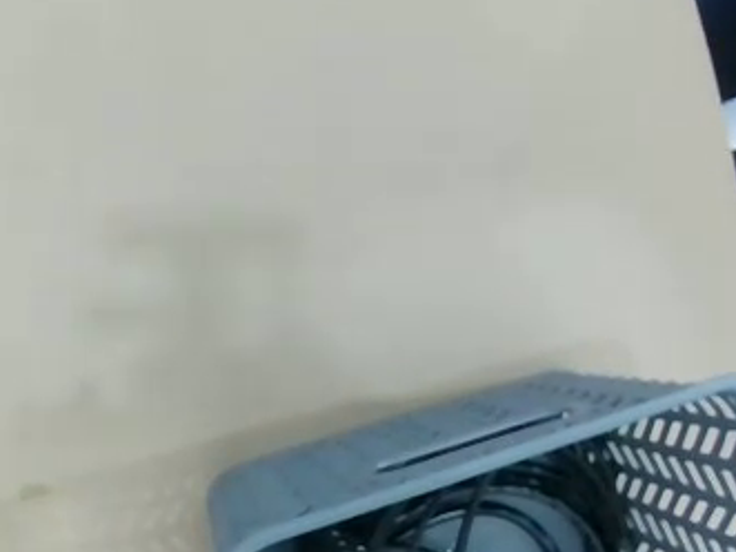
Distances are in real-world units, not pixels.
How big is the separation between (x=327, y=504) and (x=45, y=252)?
6.86 inches

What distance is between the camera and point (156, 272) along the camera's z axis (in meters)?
0.349

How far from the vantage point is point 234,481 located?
0.337 meters

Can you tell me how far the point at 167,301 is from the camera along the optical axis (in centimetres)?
35.0

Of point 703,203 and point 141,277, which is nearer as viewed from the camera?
point 141,277

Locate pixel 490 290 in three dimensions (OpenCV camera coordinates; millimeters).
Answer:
(60, 6, 394)

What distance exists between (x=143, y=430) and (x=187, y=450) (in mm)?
22

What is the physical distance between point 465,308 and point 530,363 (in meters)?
0.045

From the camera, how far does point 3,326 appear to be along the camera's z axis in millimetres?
329

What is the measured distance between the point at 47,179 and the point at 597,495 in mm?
304

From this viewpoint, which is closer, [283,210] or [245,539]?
[245,539]

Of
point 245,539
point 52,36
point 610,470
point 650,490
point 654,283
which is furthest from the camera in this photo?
point 654,283

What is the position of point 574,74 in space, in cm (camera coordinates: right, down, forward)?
(10.9, -10.6, 40.9)

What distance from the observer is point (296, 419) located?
366 millimetres

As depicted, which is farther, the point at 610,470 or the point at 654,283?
the point at 654,283

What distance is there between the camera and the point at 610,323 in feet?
1.358

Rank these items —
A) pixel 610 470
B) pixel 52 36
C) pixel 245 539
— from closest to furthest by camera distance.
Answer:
pixel 245 539 → pixel 52 36 → pixel 610 470

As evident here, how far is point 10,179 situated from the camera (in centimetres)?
33.1

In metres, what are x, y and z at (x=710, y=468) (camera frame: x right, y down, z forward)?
(0.151, 0.080, 0.327)

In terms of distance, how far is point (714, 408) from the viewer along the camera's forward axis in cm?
31.8

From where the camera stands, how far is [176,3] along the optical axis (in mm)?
352

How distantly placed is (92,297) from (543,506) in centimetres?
24.5

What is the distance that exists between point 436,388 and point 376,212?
8.8 centimetres
